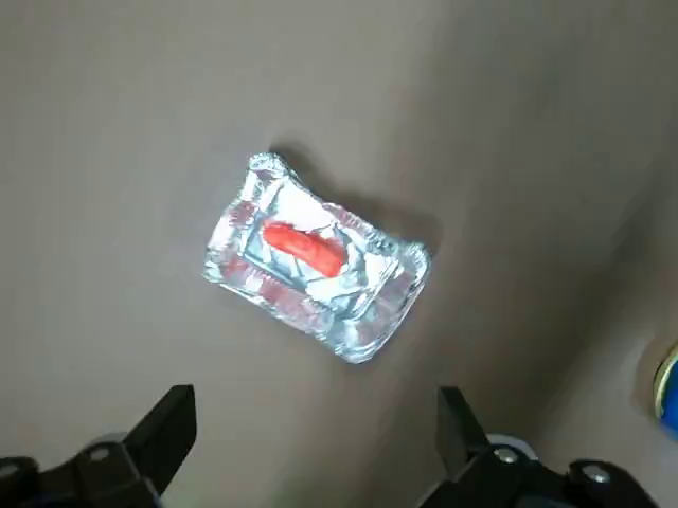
3D distance between the sausage seen at (304, 247) and the wrinkly aluminum foil pan seen at (319, 270) (m): 0.032
3D distance between point (486, 319) and point (647, 290) (m): 0.195
3D distance between point (569, 473) and point (52, 227) (m): 0.548
